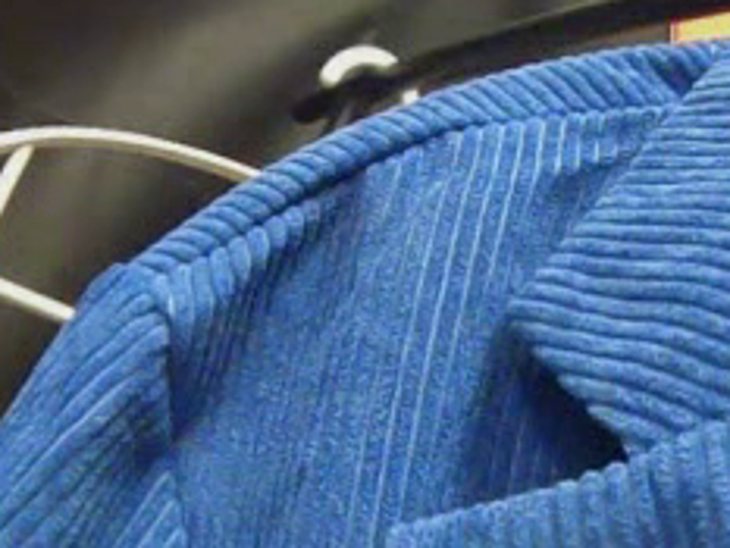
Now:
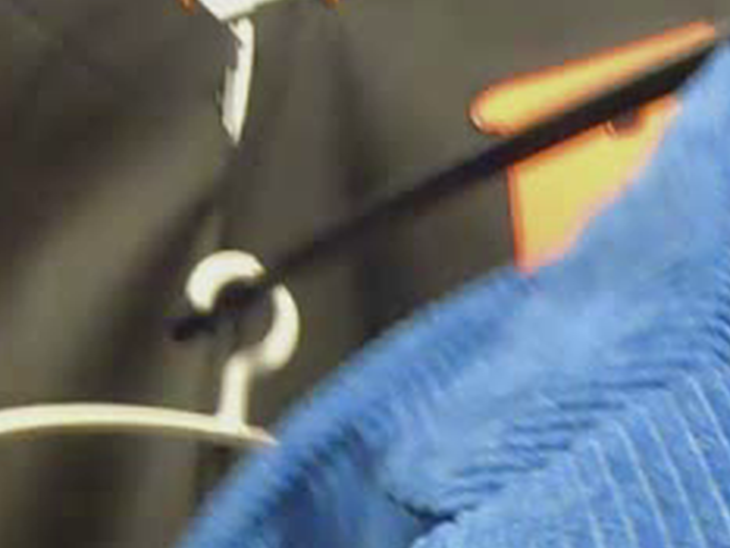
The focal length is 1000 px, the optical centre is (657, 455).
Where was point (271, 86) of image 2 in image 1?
out of view
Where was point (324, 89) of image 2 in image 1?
out of view
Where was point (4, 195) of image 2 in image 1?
out of view
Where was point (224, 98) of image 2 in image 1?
out of view
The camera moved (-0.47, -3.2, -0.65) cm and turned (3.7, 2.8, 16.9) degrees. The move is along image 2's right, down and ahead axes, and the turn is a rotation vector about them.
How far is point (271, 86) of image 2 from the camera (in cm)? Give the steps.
Same point in image 1: out of view, so can't triangulate
Depth ≈ 93.1 cm
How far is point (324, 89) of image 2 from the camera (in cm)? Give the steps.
Same point in image 1: out of view, so can't triangulate
Depth ≈ 90.9 cm
